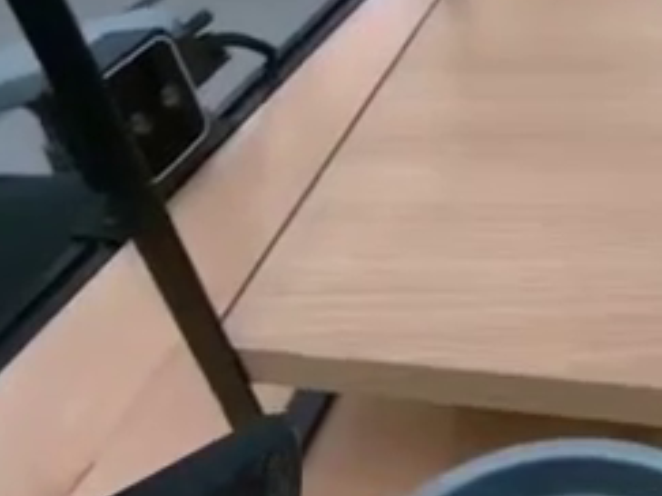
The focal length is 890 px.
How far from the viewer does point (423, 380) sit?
0.192 m

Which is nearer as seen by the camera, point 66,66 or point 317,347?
point 66,66

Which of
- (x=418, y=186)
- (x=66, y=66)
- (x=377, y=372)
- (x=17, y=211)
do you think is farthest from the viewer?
(x=17, y=211)

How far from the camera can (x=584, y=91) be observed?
265 millimetres

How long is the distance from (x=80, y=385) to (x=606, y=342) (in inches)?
6.73

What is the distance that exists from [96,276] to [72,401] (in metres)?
0.061

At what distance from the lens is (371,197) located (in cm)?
24.5

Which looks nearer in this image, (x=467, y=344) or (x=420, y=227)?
(x=467, y=344)

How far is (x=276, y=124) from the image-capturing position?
38.0cm

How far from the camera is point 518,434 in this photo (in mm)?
222

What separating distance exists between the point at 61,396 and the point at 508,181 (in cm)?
15.0

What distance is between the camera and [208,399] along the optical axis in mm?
267

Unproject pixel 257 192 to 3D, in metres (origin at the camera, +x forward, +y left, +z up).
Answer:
(0.342, 0.025, 0.020)

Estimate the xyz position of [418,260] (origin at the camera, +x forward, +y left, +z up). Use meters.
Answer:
(0.219, -0.022, -0.003)

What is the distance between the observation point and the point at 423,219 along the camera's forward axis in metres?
0.232

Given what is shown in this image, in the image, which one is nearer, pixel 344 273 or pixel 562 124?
pixel 344 273

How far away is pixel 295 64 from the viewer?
42.2cm

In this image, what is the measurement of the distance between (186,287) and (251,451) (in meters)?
0.108

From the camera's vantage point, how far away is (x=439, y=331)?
19.6cm

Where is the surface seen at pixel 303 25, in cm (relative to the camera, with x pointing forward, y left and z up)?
(45.1, 1.1, 10.9)

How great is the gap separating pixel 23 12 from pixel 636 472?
0.129m

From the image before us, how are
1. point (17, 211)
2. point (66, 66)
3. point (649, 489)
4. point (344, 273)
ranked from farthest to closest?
1. point (17, 211)
2. point (344, 273)
3. point (66, 66)
4. point (649, 489)

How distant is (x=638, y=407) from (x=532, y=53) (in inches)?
6.11
